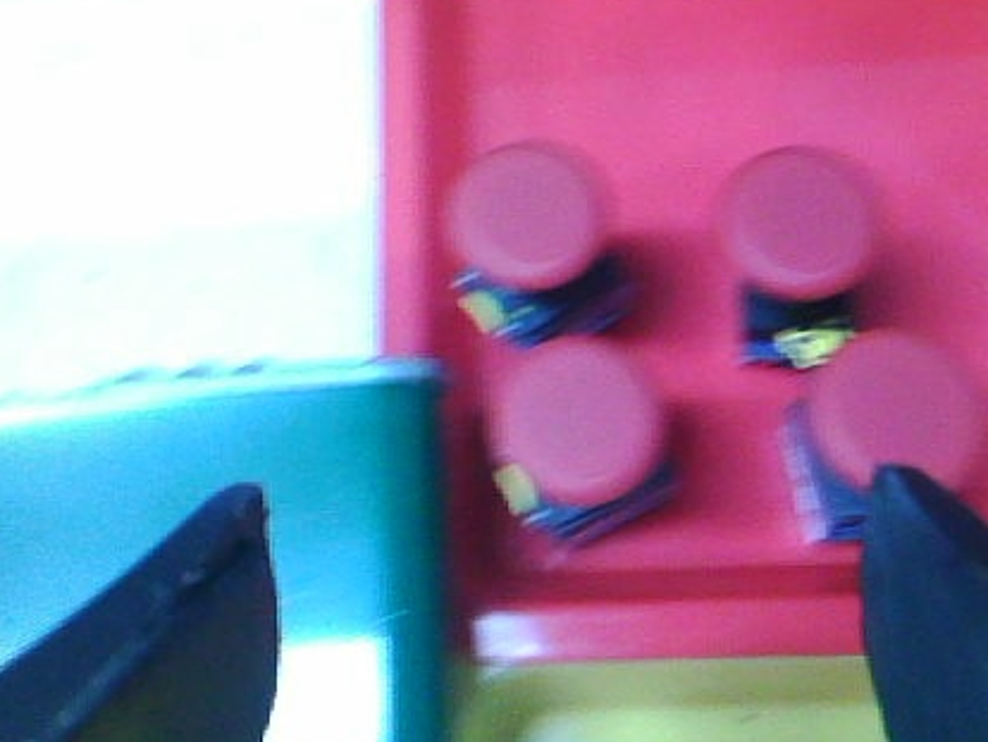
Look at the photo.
aim check on the round red mushroom-head button at pixel [576, 409], tolerance 36 millimeters
[A] No
[B] Yes
Answer: [A]
What depth would a depth sensor at the camera report for the round red mushroom-head button at pixel [576, 409]?
[A] 258 millimeters
[B] 519 millimeters
Answer: [A]
